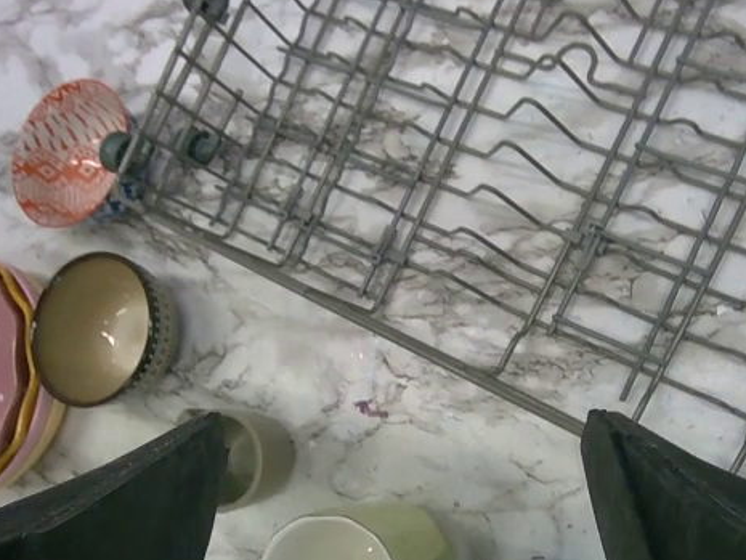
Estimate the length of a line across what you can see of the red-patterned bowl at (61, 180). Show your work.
Real size ≈ 11.8 cm
Edges: (48, 225), (87, 79)
Size in the image = √((87 - 48)² + (225 - 79)²) = 151 px
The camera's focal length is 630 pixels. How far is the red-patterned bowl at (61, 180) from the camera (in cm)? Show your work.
Distance = focal length × real size / size in the image = 630 × 11.8 / 151 = 49.2 cm
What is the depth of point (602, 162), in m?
0.400
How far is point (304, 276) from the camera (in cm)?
46.3
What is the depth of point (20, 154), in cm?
49.8
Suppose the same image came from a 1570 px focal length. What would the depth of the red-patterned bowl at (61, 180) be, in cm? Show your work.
Distance = focal length × real size / size in the image = 1570 × 11.8 / 151 = 122.7 cm
